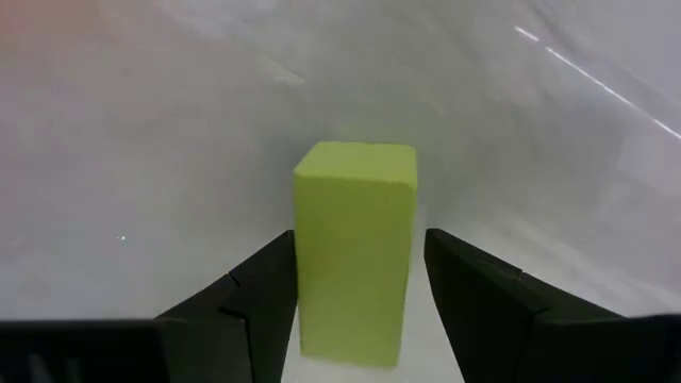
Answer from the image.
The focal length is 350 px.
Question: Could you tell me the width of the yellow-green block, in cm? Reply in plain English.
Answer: The yellow-green block is roughly 3.0 cm across.

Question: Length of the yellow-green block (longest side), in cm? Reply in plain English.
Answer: Taking its longest dimension, the yellow-green block measures about 6.5 cm.

